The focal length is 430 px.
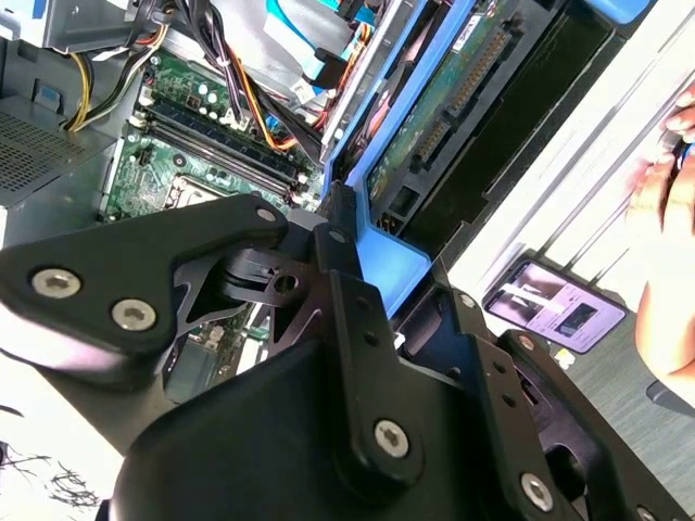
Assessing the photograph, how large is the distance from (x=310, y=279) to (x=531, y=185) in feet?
1.24

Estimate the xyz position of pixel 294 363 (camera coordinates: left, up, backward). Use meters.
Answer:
(0.009, -0.019, -0.077)

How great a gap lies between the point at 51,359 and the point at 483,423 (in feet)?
0.23

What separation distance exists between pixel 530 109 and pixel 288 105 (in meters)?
0.25

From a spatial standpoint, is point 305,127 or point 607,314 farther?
point 607,314

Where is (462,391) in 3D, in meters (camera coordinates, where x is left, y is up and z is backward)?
(-0.025, -0.028, -0.091)

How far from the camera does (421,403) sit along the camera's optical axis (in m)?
0.08

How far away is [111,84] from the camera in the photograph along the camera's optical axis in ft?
1.18

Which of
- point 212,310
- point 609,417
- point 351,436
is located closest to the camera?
point 351,436

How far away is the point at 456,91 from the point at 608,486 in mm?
99

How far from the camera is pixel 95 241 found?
75mm

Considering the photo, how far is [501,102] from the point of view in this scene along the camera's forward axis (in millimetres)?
116

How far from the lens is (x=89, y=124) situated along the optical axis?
0.38 m

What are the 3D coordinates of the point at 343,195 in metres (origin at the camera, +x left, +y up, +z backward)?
(0.001, 0.022, -0.151)

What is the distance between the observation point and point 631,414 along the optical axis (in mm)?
1947

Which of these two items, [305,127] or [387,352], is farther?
[305,127]

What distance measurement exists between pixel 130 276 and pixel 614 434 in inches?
4.12

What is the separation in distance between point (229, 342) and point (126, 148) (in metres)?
0.22

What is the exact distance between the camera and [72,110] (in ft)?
1.23

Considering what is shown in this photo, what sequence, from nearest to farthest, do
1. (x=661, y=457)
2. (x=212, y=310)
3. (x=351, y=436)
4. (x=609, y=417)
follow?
(x=351, y=436), (x=212, y=310), (x=609, y=417), (x=661, y=457)

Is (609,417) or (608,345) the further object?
(609,417)

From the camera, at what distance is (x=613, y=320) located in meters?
0.50

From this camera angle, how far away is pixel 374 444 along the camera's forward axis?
62 mm
